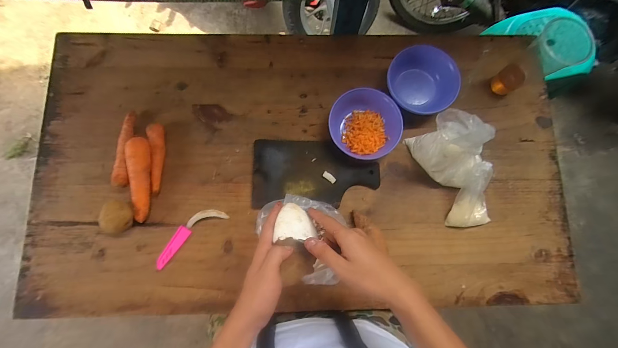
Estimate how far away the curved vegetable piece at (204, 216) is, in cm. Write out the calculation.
Edges: (185, 226), (229, 216)
Physical size ≈ 8.7 cm
Size in the image = √((229 − 185)² + (226 − 216)²) = 45 px
Focal length ≈ 270 px
Depth = focal length × physical size / size in the image = 270 × 8.7 / 45 = 52.2 cm
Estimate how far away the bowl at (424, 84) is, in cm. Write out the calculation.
Edges: (386, 79), (461, 79)
Physical size ≈ 16.1 cm
Size in the image = 461 − 386 = 75 px
Depth = focal length × physical size / size in the image = 270 × 16.1 / 75 = 58.0 cm
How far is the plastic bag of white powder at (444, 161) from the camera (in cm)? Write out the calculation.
Edges: (449, 108), (449, 226)
Physical size ≈ 22.1 cm
Size in the image = 226 − 108 = 118 px
Depth = focal length × physical size / size in the image = 270 × 22.1 / 118 = 50.6 cm
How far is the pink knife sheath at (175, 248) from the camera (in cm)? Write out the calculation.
Edges: (187, 227), (156, 269)
Physical size ≈ 10.2 cm
Size in the image = √((187 − 156)² + (269 − 227)²) = 52 px
Depth = focal length × physical size / size in the image = 270 × 10.2 / 52 = 53.0 cm
